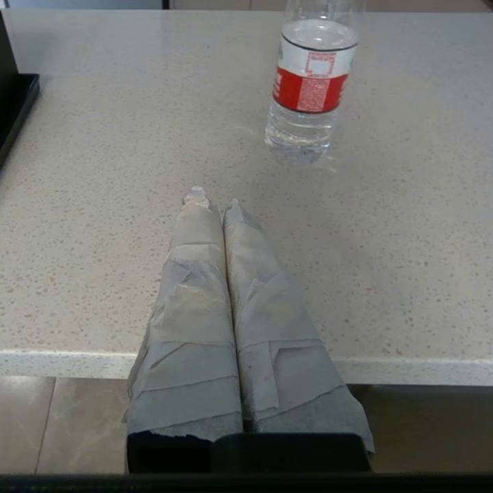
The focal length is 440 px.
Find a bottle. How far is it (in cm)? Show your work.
Pixel: (319, 33)
Opposite edges: (276, 74), (343, 85)
Size in pixels = √((343 - 276)² + (85 - 74)²) = 68 px
Physical size ≈ 6.1 cm
Depth = focal length × physical size / size in pixels = 440 × 6.1 / 68 = 39.5 cm
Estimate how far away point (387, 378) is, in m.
0.321
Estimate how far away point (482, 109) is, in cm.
50.9
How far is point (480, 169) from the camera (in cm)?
44.0
